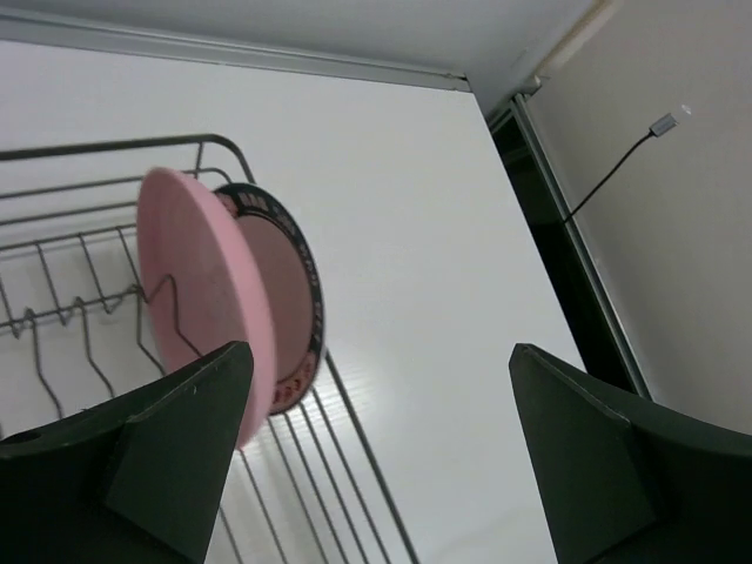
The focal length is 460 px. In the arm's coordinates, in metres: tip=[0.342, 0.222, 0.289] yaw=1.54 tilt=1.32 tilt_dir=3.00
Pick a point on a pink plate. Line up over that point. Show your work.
Pink plate: at (192, 241)
Spot straight below the gripper: (238, 449)
Error right in the picture ~ -0.066 m
Error up in the picture ~ 0.121 m
Picture right, in the arm's axes = (cos(yaw), sin(yaw)) = (cos(1.54), sin(1.54)) = (0.031, 1.000)
Picture up, in the arm's axes = (-sin(yaw), cos(yaw)) = (-1.000, 0.031)
Move = error right * picture right + error up * picture up = -0.066 * (0.031, 1.000) + 0.121 * (-1.000, 0.031) = (-0.123, -0.062) m
New position = tip + move = (0.342, 0.222) + (-0.123, -0.062) = (0.219, 0.160) m
Distance to move = sqrt((-0.123)**2 + (-0.062)**2) = 0.138 m
Already lined up (within 0.02 m)? 0.138 >= 0.02, so no
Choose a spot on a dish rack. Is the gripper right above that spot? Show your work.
Dish rack: at (307, 498)
Spot straight below the gripper: (238, 449)
Error right in the picture ~ 0.065 m
Error up in the picture ~ -0.038 m
Picture right, in the arm's axes = (cos(yaw), sin(yaw)) = (cos(1.54), sin(1.54)) = (0.031, 1.000)
Picture up, in the arm's axes = (-sin(yaw), cos(yaw)) = (-1.000, 0.031)
Move = error right * picture right + error up * picture up = 0.065 * (0.031, 1.000) + (-0.038) * (-1.000, 0.031) = (0.040, 0.064) m
New position = tip + move = (0.342, 0.222) + (0.040, 0.064) = (0.382, 0.286) m
Distance to move = sqrt(0.040**2 + 0.064**2) = 0.075 m
Lined up (within 0.02 m)? 0.075 >= 0.02, so no
